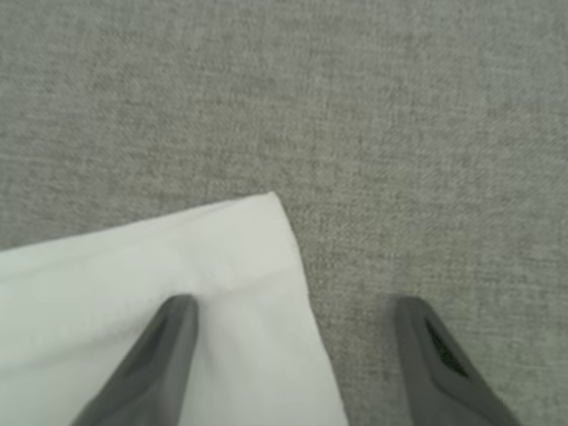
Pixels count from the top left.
Operator: If I'm looking through this camera, how far away is the spot at (10, 181)?
Robot: 9.9cm
Operator: If I'm looking through this camera, how far away is the spot at (560, 133)?
Robot: 11.3cm
Operator: What's the straight distance from the spot at (558, 379) over to the spot at (35, 231)?
Robot: 10.6cm
Operator: What depth would a depth sensor at the camera report for the spot at (115, 214)?
Robot: 9.8cm
